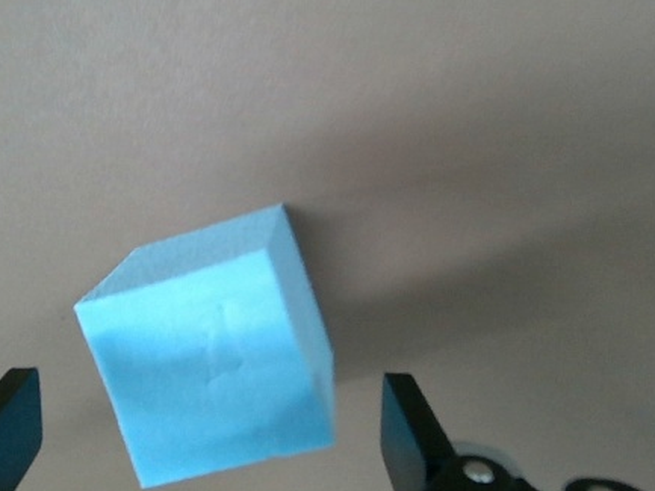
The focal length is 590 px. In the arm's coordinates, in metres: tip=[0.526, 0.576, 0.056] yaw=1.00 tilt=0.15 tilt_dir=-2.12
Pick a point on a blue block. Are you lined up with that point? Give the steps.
Blue block: at (206, 331)
Spot straight below the gripper: (216, 384)
Error right in the image ≈ -0.001 m
Error up in the image ≈ 0.020 m
Image right, in the arm's axes = (cos(yaw), sin(yaw)) = (cos(1.00), sin(1.00)) = (0.540, 0.841)
Image up, in the arm's axes = (-sin(yaw), cos(yaw)) = (-0.841, 0.540)
Move = error right · image right + error up · image up = -0.001 · (0.540, 0.841) + 0.020 · (-0.841, 0.540) = (-0.017, 0.010) m
Goal = tip + move = (0.526, 0.576) + (-0.017, 0.010) = (0.509, 0.586) m
Distance to move = √((-0.017)² + 0.010²) = 0.01972 m
Lined up (within 0.02 m)? 0.01972 < 0.02, so yes
